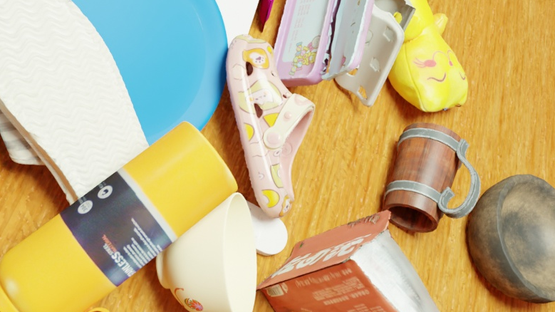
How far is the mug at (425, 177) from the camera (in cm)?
77.4
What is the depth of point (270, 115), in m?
0.647
